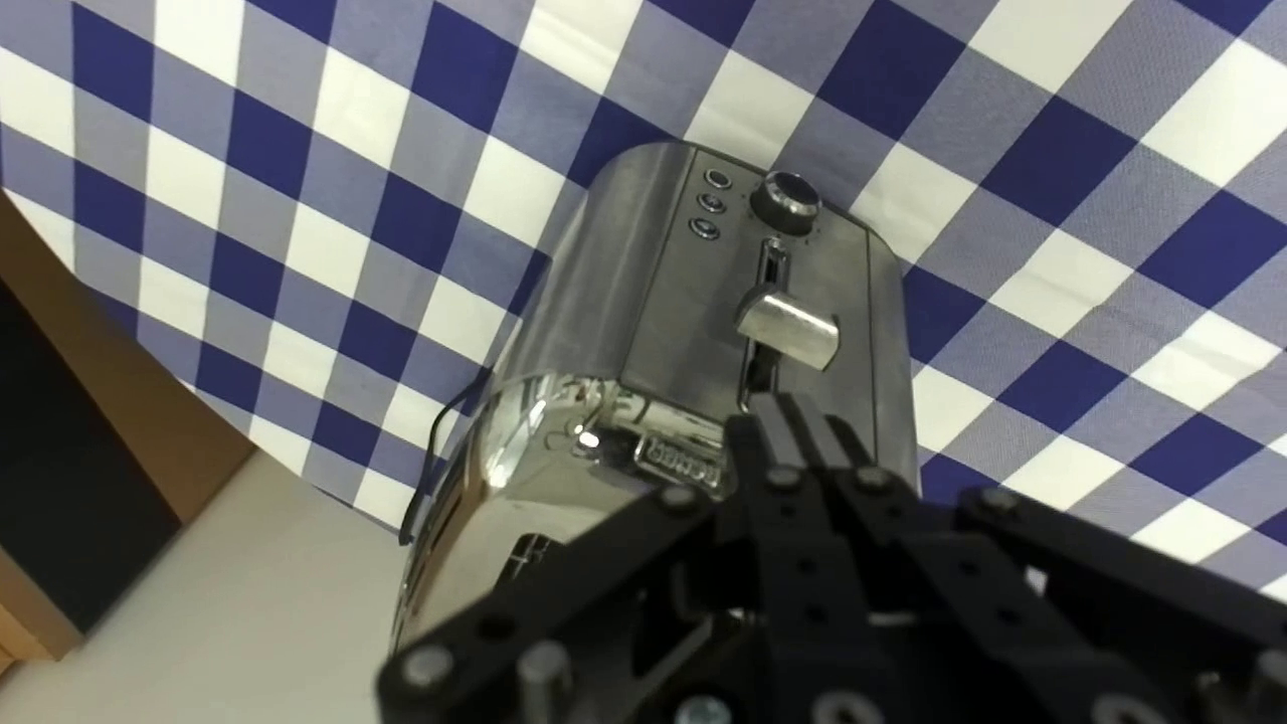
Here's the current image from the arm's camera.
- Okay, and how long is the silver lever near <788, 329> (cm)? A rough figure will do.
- 3 cm
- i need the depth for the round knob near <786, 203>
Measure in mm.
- 284 mm
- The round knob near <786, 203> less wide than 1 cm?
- no
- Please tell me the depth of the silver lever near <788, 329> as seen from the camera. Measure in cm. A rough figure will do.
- 22 cm
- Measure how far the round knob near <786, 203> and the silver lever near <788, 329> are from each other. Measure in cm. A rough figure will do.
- 9 cm
